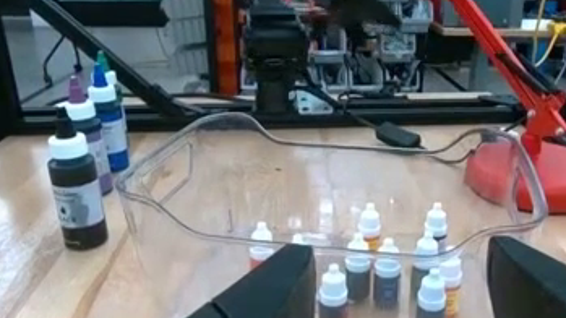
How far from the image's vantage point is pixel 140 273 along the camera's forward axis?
42.9 centimetres

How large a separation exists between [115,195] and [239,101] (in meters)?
0.316

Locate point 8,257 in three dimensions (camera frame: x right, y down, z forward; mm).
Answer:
(-224, 82, 461)

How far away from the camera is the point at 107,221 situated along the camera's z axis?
0.515 metres

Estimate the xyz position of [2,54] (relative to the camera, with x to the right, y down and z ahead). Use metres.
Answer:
(-0.365, -0.137, 0.739)

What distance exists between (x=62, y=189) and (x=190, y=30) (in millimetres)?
2712

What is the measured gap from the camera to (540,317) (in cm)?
7.6

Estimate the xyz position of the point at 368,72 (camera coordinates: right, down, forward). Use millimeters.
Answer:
(433, -431, 2567)

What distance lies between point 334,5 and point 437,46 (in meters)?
2.101

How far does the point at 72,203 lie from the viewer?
1.484 feet

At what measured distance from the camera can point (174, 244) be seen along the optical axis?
1.038 ft

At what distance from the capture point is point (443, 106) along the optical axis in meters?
0.800

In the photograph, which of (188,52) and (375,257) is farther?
(188,52)

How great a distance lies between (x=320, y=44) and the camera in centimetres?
250.7

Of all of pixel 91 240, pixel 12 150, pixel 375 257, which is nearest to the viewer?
pixel 375 257

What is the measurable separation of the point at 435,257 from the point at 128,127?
1.920 ft

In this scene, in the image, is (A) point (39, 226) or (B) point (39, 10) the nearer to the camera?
(A) point (39, 226)

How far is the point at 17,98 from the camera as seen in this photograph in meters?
0.769

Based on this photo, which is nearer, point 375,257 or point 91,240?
point 375,257

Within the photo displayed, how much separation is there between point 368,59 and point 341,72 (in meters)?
0.160

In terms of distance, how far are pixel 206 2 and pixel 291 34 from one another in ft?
7.051

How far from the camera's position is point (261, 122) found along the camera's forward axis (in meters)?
0.754

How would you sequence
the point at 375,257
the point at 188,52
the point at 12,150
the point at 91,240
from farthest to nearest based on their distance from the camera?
the point at 188,52
the point at 12,150
the point at 91,240
the point at 375,257
